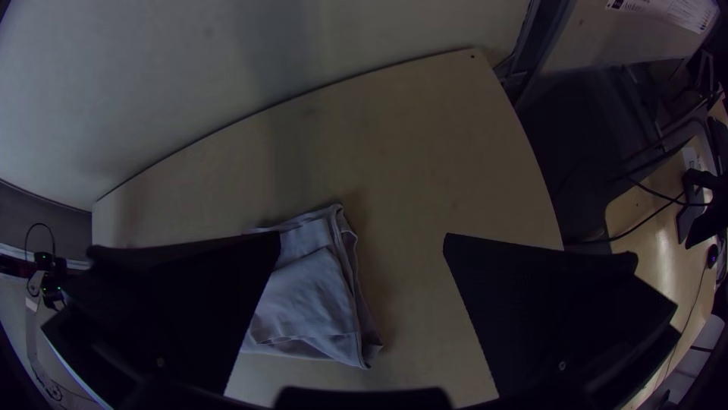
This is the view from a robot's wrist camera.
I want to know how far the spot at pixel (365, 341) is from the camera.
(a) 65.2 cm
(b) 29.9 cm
(b)
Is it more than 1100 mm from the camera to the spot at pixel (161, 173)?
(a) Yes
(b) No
(b)
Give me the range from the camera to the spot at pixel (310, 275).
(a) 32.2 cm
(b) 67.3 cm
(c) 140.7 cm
(a)
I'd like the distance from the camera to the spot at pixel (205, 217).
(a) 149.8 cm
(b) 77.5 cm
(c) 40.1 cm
(c)
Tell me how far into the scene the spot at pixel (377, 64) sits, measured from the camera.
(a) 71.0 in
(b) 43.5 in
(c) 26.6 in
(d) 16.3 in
(d)
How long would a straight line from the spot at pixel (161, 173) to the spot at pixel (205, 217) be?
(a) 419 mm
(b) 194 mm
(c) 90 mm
(b)
